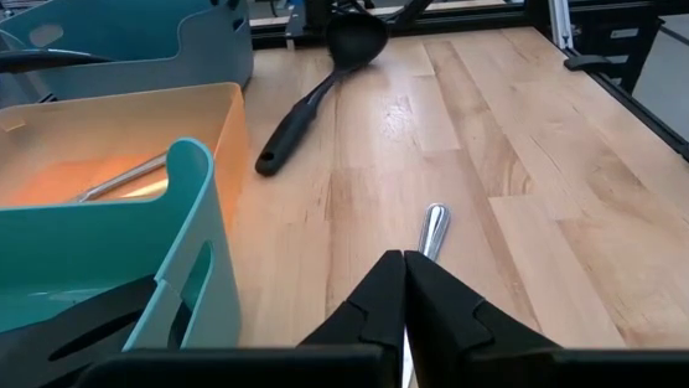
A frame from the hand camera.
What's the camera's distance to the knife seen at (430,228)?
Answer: Approx. 32.3 cm.
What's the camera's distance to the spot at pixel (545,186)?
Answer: Approx. 35.1 cm.
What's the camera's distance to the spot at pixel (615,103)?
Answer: Approx. 45.0 cm.
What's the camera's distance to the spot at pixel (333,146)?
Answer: Approx. 44.1 cm.
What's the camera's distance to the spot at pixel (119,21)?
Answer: Approx. 59.9 cm.
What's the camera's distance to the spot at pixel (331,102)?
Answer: Approx. 52.5 cm.
